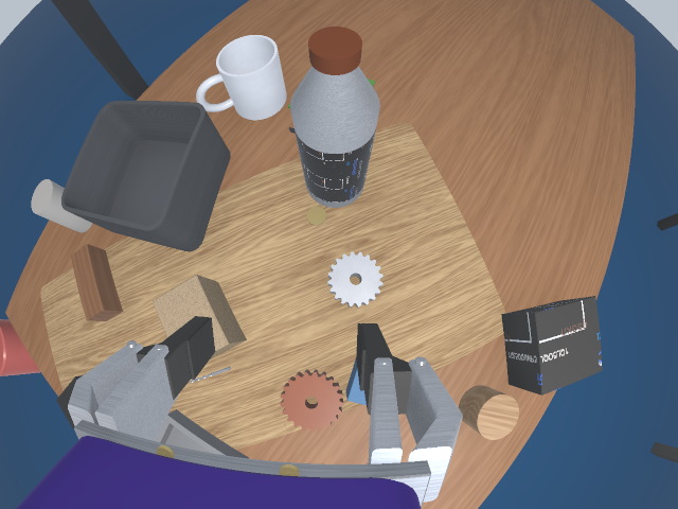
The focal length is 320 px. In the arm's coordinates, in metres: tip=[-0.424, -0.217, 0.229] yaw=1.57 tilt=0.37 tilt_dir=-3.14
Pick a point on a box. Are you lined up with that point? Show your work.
Box: at (203, 304)
Spot straight below the gripper: (306, 330)
Gap right in the image ≈ -0.084 m
Gap up in the image ≈ 0.020 m
Image right, in the arm's axes = (cos(yaw), sin(yaw)) = (cos(1.57), sin(1.57)) = (0.001, 1.000)
Image up, in the arm's axes = (-sin(yaw), cos(yaw)) = (-1.000, 0.001)
Move = gap right · image right + gap up · image up = -0.084 · (0.001, 1.000) + 0.020 · (-1.000, 0.001) = (-0.020, -0.084) m
Goal = tip + move = (-0.424, -0.217) + (-0.020, -0.084) = (-0.444, -0.301) m
Length of the move = √((-0.020)² + (-0.084)²) = 0.086 m
Lined up (within 0.02 m)? 0.086 ≥ 0.02, so no
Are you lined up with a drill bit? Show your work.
Drill bit: at (211, 374)
Spot straight below the gripper: (306, 330)
Gap right in the image ≈ -0.098 m
Gap up in the image ≈ -0.051 m
Image right, in the arm's axes = (cos(yaw), sin(yaw)) = (cos(1.57), sin(1.57)) = (0.001, 1.000)
Image up, in the arm's axes = (-sin(yaw), cos(yaw)) = (-1.000, 0.001)
Move = gap right · image right + gap up · image up = -0.098 · (0.001, 1.000) + (-0.051) · (-1.000, 0.001) = (0.051, -0.098) m
Goal = tip + move = (-0.424, -0.217) + (0.051, -0.098) = (-0.373, -0.315) m
Length of the move = √(0.051² + (-0.098)²) = 0.110 m
Lined up (within 0.02 m)? 0.110 ≥ 0.02, so no
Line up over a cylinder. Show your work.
Cylinder: at (488, 411)
Spot straight below the gripper: (306, 330)
Gap right in the image ≈ 0.168 m
Gap up in the image ≈ -0.077 m
Image right, in the arm's axes = (cos(yaw), sin(yaw)) = (cos(1.57), sin(1.57)) = (0.001, 1.000)
Image up, in the arm's axes = (-sin(yaw), cos(yaw)) = (-1.000, 0.001)
Move = gap right · image right + gap up · image up = 0.168 · (0.001, 1.000) + (-0.077) · (-1.000, 0.001) = (0.077, 0.168) m
Goal = tip + move = (-0.424, -0.217) + (0.077, 0.168) = (-0.347, -0.049) m
Length of the move = √(0.077² + 0.168²) = 0.185 m
Lined up before the move (within 0.02 m)? 0.185 ≥ 0.02, so no
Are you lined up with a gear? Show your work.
Gear: at (307, 409)
Spot straight below the gripper: (306, 330)
Gap right in the image ≈ 0.003 m
Gap up in the image ≈ -0.075 m
Image right, in the arm's axes = (cos(yaw), sin(yaw)) = (cos(1.57), sin(1.57)) = (0.001, 1.000)
Image up, in the arm's axes = (-sin(yaw), cos(yaw)) = (-1.000, 0.001)
Move = gap right · image right + gap up · image up = 0.003 · (0.001, 1.000) + (-0.075) · (-1.000, 0.001) = (0.075, 0.003) m
Goal = tip + move = (-0.424, -0.217) + (0.075, 0.003) = (-0.349, -0.214) m
Length of the move = √(0.075² + 0.003²) = 0.075 m
Lined up (within 0.02 m)? 0.075 ≥ 0.02, so no
